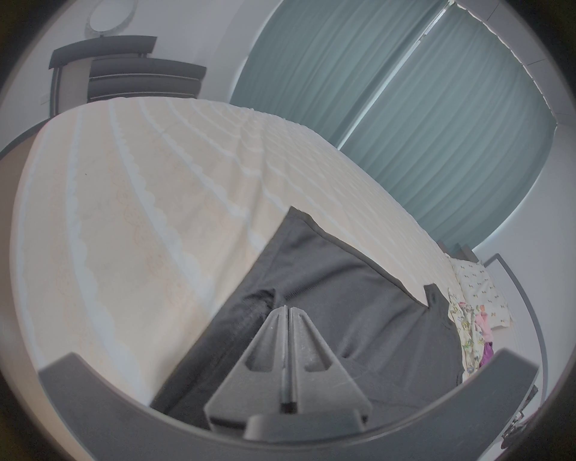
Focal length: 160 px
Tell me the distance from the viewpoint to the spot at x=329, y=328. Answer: around 124mm
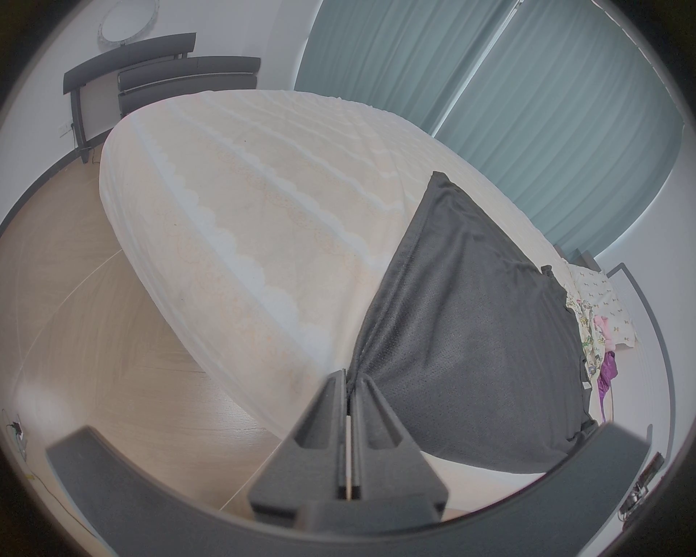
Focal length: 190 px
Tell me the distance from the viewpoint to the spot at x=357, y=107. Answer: around 587mm
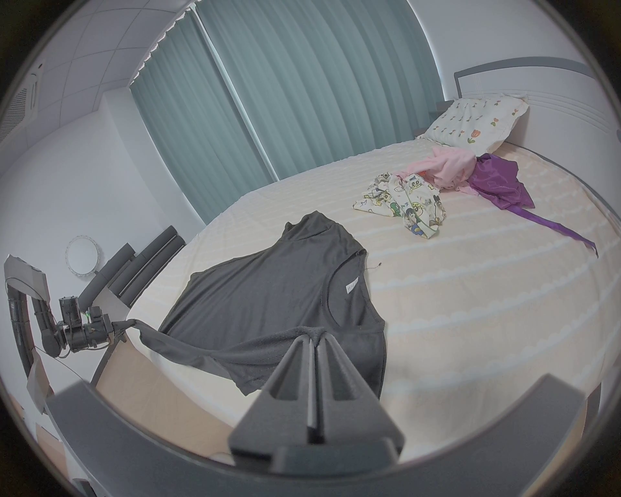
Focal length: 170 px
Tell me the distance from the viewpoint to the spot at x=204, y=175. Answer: around 1883mm
